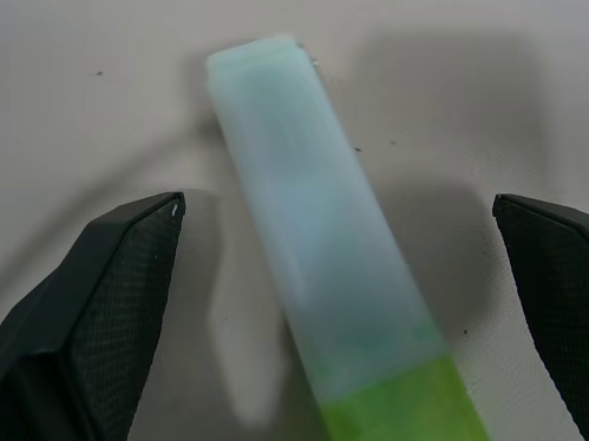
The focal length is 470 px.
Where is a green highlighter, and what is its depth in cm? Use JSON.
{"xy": [390, 393], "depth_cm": 7.7}
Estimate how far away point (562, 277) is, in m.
0.076
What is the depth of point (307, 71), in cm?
10.6
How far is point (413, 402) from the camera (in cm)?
7.6
